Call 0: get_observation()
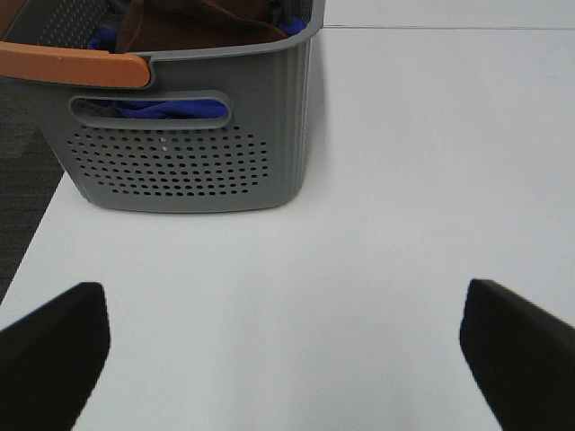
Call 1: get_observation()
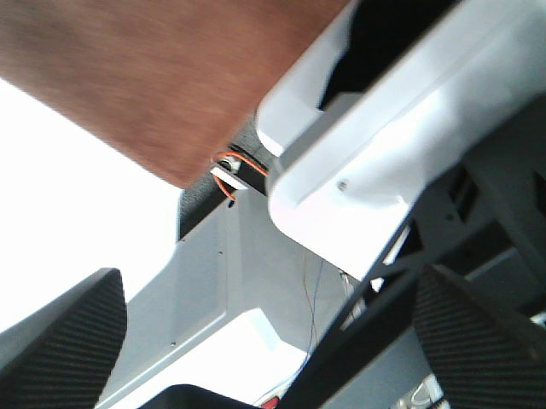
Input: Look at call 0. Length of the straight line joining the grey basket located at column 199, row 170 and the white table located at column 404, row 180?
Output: 22.2 cm
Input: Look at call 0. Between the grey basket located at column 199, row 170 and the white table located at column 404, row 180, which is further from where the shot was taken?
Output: The white table
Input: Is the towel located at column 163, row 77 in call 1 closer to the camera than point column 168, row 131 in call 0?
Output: Yep
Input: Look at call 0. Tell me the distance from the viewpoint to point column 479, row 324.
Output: 11.3 cm
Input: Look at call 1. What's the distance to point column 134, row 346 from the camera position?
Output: 89.9 cm
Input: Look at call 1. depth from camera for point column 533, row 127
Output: 33.4 cm
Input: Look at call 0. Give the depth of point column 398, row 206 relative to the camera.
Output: 45.6 cm
